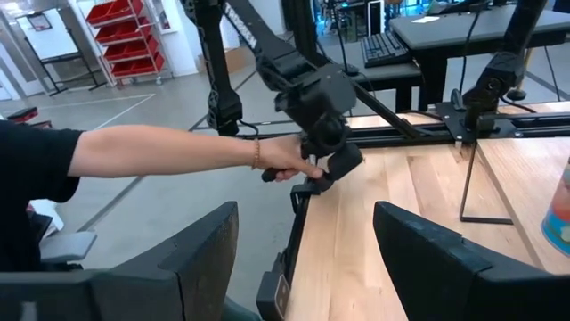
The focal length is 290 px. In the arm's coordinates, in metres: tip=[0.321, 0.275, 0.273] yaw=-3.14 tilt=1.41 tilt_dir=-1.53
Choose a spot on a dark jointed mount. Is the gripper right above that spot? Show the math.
Dark jointed mount: pixel (321, 98)
Where the gripper would land: below the image
Offset right in the image ≈ 0.029 m
Offset up in the image ≈ 0.299 m
Image right, in the arm's axes = (cos(yaw), sin(yaw)) = (cos(-3.14), sin(-3.14)) = (-1.000, -0.002)
Image up, in the arm's axes = (-sin(yaw), cos(yaw)) = (0.002, -1.000)
Move = offset right × image right + offset up × image up = 0.029 × (-1.000, -0.002) + 0.299 × (0.002, -1.000) = (-0.028, -0.299) m
Target = tip + move = (0.321, 0.275) + (-0.028, -0.299) = (0.293, -0.024) m
Length of the move = √((-0.028)² + (-0.299)²) = 0.300 m
Lined up (within 0.02 m)? 0.300 ≥ 0.02, so no
